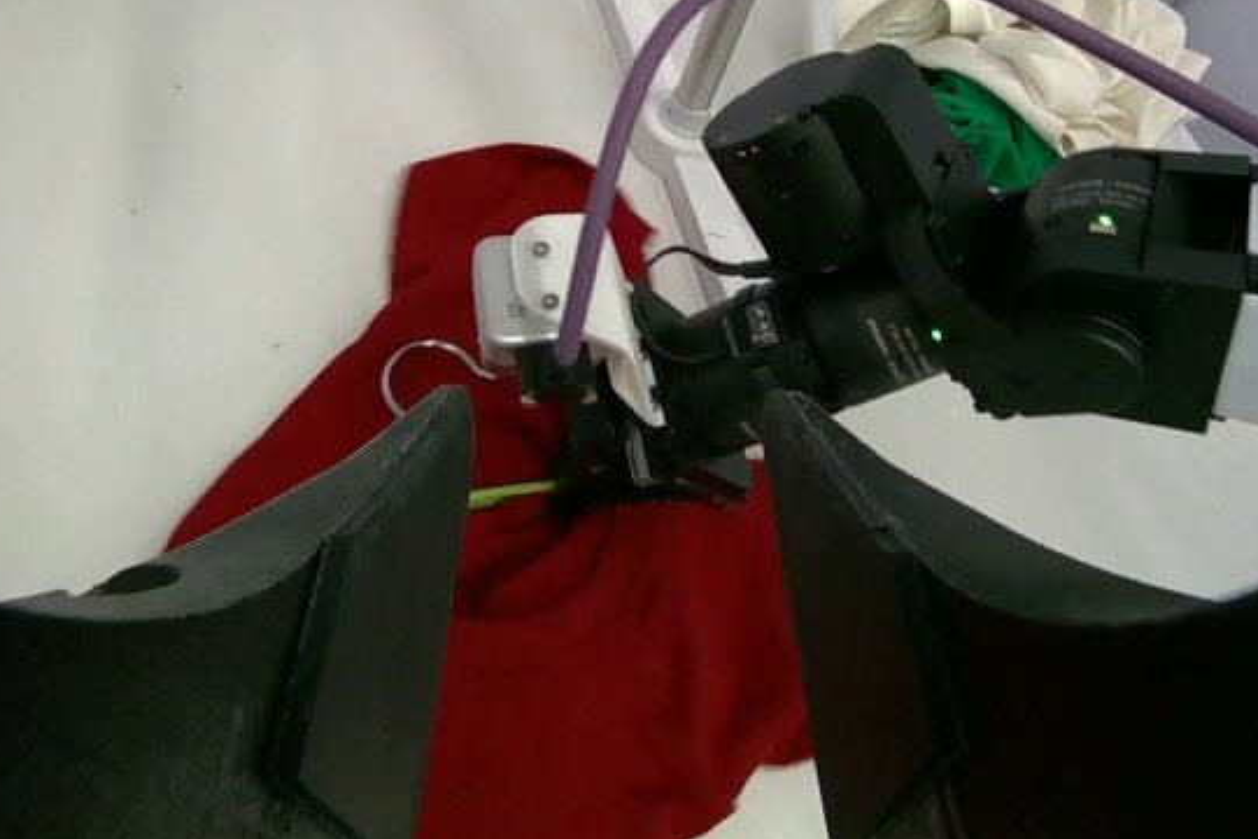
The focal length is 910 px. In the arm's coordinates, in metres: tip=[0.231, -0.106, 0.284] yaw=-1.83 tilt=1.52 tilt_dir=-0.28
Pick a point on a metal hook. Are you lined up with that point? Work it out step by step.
Metal hook: at (429, 343)
Going straight down, the gripper lands at: (426, 746)
Error right in the picture ~ -0.026 m
Error up in the picture ~ 0.175 m
Picture right, in the arm's axes = (cos(yaw), sin(yaw)) = (cos(-1.83), sin(-1.83)) = (-0.256, -0.967)
Picture up, in the arm's axes = (-sin(yaw), cos(yaw)) = (0.967, -0.256)
Move = error right * picture right + error up * picture up = -0.026 * (-0.256, -0.967) + 0.175 * (0.967, -0.256) = (0.176, -0.020) m
New position = tip + move = (0.231, -0.106) + (0.176, -0.020) = (0.407, -0.126) m
Length of the move = sqrt(0.176**2 + (-0.020)**2) = 0.177 m
Lined up (within 0.02 m)? 0.177 >= 0.02, so no
